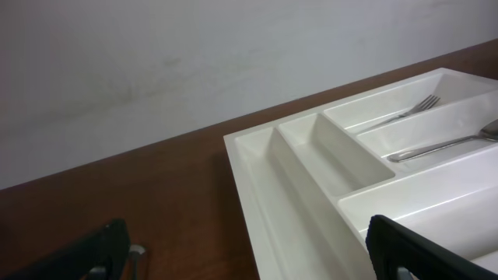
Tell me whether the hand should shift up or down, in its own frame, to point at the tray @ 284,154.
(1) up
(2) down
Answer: 2
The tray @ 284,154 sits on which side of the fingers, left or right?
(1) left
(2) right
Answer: 2
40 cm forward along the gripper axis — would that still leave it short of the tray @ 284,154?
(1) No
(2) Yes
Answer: 1
